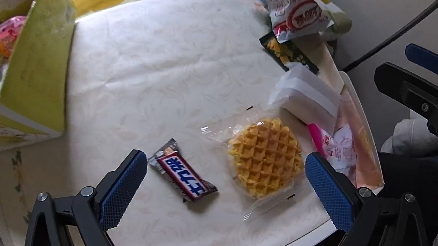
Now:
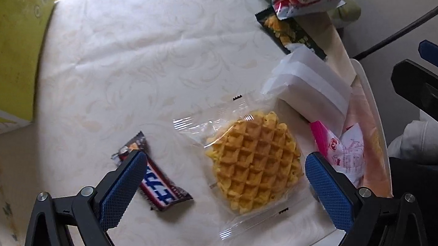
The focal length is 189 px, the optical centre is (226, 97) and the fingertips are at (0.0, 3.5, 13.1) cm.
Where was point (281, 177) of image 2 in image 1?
[287, 168]
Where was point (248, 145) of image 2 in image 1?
[260, 143]
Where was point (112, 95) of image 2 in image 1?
[144, 109]
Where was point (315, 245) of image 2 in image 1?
[319, 228]
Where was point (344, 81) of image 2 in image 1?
[334, 90]
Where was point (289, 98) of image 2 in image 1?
[290, 106]
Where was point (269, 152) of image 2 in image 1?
[277, 148]
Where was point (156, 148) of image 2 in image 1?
[185, 151]
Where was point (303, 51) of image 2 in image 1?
[299, 69]
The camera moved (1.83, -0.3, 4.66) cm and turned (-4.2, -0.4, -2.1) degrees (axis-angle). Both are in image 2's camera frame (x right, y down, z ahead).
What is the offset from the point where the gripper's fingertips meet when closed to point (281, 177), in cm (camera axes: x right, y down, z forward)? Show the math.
Same point in image 1: (287, 168)
Lens distortion: significant, but it mostly cancels in the depth
Corrected for the turn = (287, 168) rotated by (4.2, 0.4, 2.1) degrees = (285, 155)
Shift in y = 155 - 177 = -22 px
Pixels from centre = 155 - 97 = 58 px
Depth = (focal length * move down - pixels from centre * move ahead) / shift = (189 * (-0.3) - 58 * 4.66) / (-22) = (-56.7 - 270.28) / (-22) = -326.98 / (-22) = 14.9 cm
Right of the camera ~ 4.8 cm
Down from the camera ~ 7.0 cm
Offset = (right, down, depth) - fingertips = (4.8, 7.0, 14.9) - (0.0, 3.5, 13.1) = (4.8, 3.5, 1.8) cm
Is that point where the fingertips would close? no
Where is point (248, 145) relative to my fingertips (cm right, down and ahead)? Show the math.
Same point in image 1: (260, 143)
Lens distortion: small
Corrected for the turn = (260, 143) rotated by (4.2, 0.4, 2.1) degrees = (259, 130)
Shift in y = 130 - 145 = -15 px
Pixels from centre = 130 - 97 = 33 px
Depth = (focal length * move down - pixels from centre * move ahead) / shift = (189 * (-0.3) - 33 * 4.66) / (-15) = (-56.7 - 153.78) / (-15) = -210.48 / (-15) = 14.0 cm
Right of the camera = (x - centre x) * depth / focal length = (248 - 226) * 14.0 / 189 = 1.6 cm
Down from the camera = (y - centre y) * depth / focal length = (145 - 97) * 14.0 / 189 = 3.6 cm
Offset = (right, down, depth) - fingertips = (1.6, 3.6, 14.0) - (0.0, 3.5, 13.1) = (1.6, 0.1, 0.9) cm
Is that point where the fingertips would close? maybe
